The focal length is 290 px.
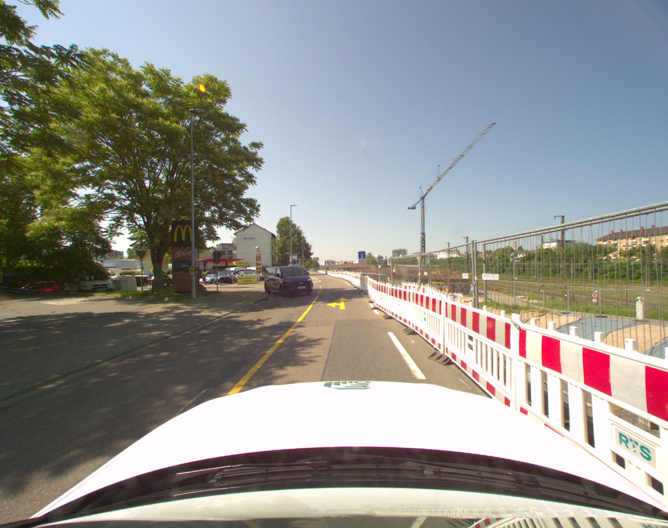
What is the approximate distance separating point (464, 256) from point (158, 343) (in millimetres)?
6930

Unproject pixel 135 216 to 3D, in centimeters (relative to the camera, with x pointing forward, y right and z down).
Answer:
(1665, -1116, -260)

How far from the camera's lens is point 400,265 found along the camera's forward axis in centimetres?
1041

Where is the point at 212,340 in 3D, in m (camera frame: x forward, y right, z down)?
(6.97, -2.92, 1.83)

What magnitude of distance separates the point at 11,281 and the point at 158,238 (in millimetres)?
10592

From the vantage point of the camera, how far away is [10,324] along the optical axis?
8.95 m

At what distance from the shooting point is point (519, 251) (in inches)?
140

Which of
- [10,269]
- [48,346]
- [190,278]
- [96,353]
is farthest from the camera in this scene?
[10,269]

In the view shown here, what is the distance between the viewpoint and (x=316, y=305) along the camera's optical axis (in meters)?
13.0

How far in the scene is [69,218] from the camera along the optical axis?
1551cm

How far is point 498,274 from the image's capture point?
4192 millimetres

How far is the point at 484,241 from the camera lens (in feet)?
14.0

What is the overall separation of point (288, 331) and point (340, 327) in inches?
55.1

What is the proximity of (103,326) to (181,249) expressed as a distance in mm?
9388

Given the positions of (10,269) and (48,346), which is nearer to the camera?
(48,346)

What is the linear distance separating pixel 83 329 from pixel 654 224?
444 inches

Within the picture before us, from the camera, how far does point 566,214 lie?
159ft

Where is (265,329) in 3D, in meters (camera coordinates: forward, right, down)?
(8.01, -1.89, 1.80)

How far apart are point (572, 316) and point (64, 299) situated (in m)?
33.1

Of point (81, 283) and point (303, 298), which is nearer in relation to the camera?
point (303, 298)

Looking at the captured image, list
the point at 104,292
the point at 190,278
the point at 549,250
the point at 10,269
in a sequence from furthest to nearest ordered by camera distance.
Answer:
the point at 10,269, the point at 104,292, the point at 190,278, the point at 549,250

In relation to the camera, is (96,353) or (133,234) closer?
(96,353)

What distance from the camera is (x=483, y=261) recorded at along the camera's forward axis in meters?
4.69
